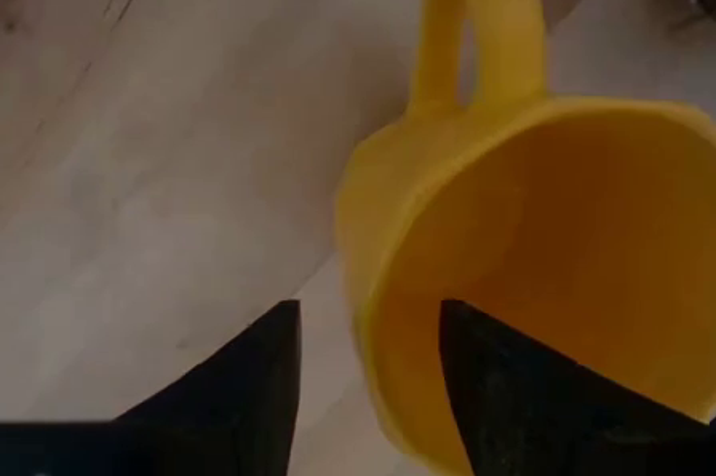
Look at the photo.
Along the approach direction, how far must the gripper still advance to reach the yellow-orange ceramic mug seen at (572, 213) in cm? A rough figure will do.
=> 5
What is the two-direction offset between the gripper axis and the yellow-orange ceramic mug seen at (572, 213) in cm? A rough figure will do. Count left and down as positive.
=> [-6, -1]
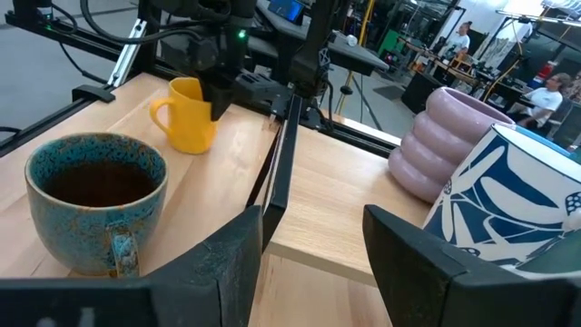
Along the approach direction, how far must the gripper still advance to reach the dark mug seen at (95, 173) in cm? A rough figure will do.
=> 16
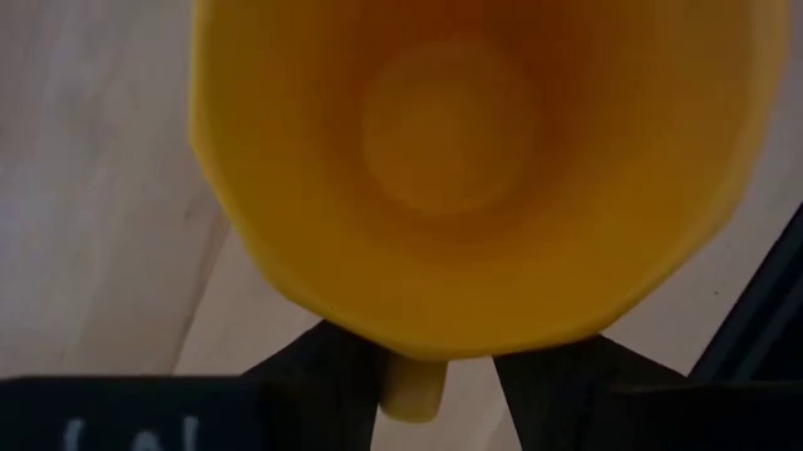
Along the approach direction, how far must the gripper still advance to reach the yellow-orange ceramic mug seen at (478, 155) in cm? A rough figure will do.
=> 2
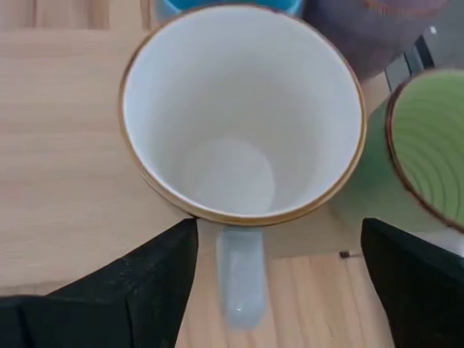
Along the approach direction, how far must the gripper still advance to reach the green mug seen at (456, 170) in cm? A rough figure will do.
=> 8
